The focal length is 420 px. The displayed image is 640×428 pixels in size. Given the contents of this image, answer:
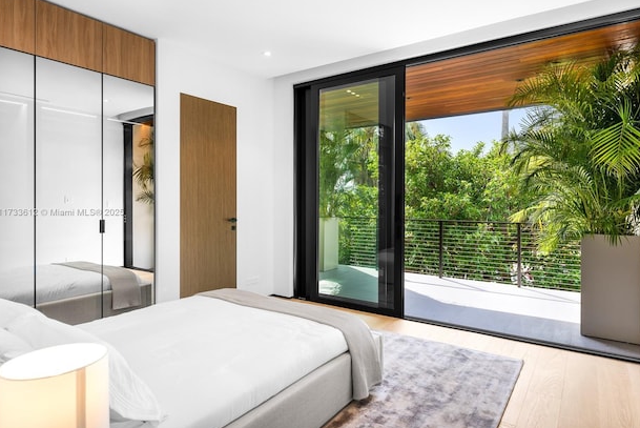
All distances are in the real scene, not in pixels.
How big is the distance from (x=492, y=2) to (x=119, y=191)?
3262mm

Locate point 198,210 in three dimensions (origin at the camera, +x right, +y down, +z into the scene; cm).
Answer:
(-120, -3, 415)

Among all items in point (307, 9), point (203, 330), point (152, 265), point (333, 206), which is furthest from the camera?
point (333, 206)

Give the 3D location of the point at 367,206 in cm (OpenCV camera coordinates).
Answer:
(49, -8, 436)

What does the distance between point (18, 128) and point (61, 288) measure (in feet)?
3.83

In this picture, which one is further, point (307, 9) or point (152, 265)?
point (152, 265)

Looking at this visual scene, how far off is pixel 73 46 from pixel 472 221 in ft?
17.2

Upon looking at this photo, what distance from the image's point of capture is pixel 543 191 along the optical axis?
5.23 metres

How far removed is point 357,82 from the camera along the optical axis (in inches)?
172

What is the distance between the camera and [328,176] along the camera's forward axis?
184 inches

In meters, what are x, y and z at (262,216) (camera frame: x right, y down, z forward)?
(-0.67, 0.02, 4.89)

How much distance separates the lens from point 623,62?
3510mm

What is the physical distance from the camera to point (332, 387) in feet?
7.09

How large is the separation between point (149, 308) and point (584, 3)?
3.79 m

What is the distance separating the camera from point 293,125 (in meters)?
4.87

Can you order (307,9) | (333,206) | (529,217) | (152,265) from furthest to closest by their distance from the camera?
(529,217)
(333,206)
(152,265)
(307,9)

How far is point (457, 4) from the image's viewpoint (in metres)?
3.08

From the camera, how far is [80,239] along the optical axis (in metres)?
3.24

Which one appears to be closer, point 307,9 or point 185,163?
point 307,9

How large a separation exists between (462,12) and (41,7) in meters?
3.09

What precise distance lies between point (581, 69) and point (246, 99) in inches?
137

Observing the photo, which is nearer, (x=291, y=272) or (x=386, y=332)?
(x=386, y=332)

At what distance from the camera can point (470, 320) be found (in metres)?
4.10
